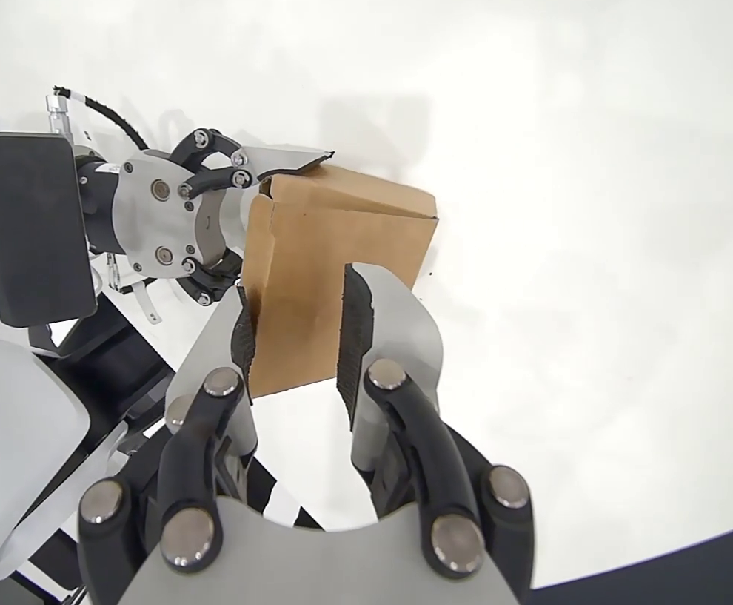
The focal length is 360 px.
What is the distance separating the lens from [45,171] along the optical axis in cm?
10.9

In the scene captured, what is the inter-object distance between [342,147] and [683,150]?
0.679 feet

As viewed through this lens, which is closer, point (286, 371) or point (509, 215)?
point (286, 371)

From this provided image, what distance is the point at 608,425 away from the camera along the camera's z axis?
0.285 metres

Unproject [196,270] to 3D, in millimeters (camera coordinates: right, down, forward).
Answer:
(-106, -19, 208)

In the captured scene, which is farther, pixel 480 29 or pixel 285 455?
pixel 285 455

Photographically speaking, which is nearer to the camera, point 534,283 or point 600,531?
point 534,283

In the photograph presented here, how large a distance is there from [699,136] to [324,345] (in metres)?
0.248

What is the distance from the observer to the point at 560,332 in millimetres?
263

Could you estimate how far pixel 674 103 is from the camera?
20.0cm

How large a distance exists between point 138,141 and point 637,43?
1.075 ft

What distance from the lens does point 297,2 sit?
20.5 centimetres

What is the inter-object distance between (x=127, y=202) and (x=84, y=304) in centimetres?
8.8

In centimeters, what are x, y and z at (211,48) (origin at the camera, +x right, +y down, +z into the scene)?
(-10.5, -17.1, 22.0)

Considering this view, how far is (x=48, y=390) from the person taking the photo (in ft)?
1.073

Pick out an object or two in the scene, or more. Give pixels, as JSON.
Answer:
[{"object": "lid panel", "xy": [329, 251]}]

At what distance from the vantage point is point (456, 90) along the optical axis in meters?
0.214

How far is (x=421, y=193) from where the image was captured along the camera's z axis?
23.3cm
